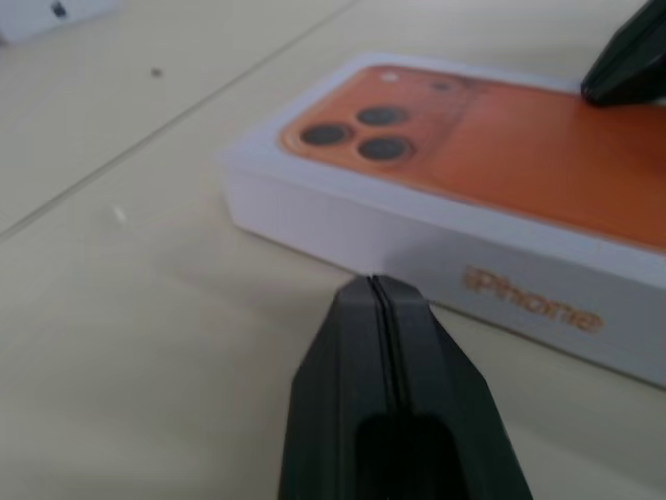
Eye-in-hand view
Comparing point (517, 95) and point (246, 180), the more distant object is point (517, 95).
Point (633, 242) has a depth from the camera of eighty-four millimetres.
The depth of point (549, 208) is ninety-one millimetres.
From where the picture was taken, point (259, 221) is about one hundred twenty-four millimetres away.
